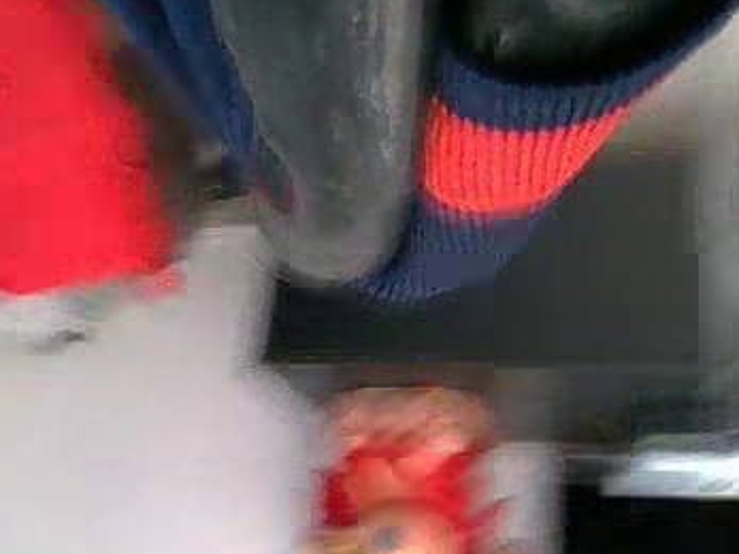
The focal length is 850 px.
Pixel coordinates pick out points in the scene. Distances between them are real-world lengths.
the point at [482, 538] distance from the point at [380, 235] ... 114.6 cm
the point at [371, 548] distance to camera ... 108.5 cm
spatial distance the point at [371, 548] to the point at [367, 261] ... 105.8 cm
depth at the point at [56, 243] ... 86.8 cm
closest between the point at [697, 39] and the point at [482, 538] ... the point at [697, 39]
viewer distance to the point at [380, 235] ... 8.1 cm
